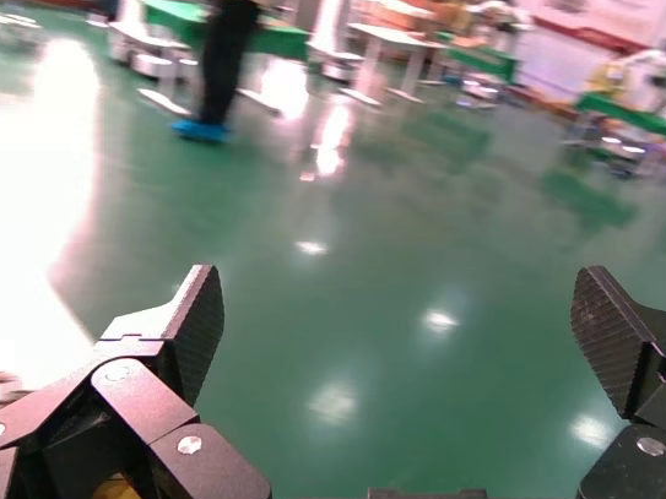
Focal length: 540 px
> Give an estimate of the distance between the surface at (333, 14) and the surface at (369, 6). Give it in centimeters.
36.4 cm.
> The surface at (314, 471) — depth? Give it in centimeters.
138.0 cm.
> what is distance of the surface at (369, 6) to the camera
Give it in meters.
4.997 m.
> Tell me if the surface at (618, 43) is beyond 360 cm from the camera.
Yes.
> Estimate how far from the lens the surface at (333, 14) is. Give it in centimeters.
494.3 cm.
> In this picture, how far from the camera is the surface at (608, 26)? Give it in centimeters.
561.5 cm.
